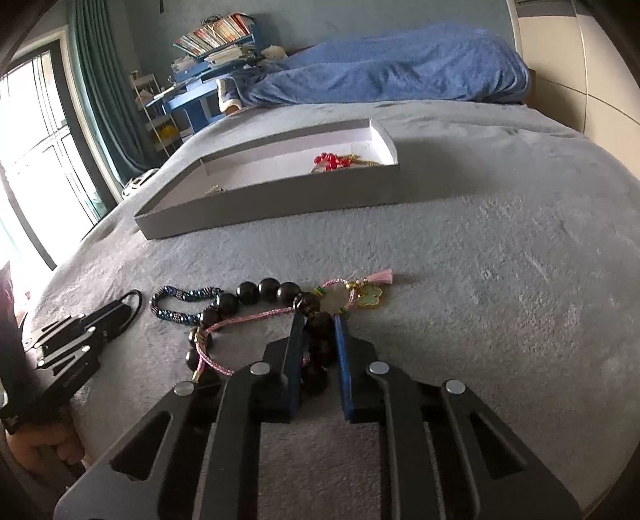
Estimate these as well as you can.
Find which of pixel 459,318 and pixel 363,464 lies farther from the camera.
pixel 459,318
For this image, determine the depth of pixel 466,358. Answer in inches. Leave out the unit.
3.6
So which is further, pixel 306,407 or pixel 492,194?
pixel 492,194
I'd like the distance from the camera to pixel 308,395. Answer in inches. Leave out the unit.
3.9
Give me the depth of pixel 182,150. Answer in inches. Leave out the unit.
23.9
